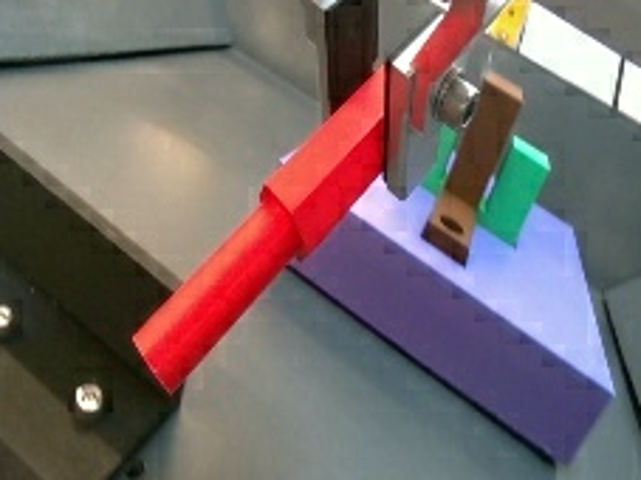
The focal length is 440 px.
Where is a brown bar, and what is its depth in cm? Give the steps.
Position in the image: (453, 221)
Edge pixels: (455, 160), (492, 173)
Apparent span = sqrt((492 - 455)^2 + (173 - 160)^2) = 39 px
Physical span ≈ 2.9 cm
Distance = focal length * physical span / apparent span = 440 * 2.9 / 39 = 32.7 cm
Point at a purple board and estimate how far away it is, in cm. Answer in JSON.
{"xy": [512, 331], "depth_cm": 26.4}
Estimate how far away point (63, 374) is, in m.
0.184
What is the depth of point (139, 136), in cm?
35.3
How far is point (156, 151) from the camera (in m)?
0.349
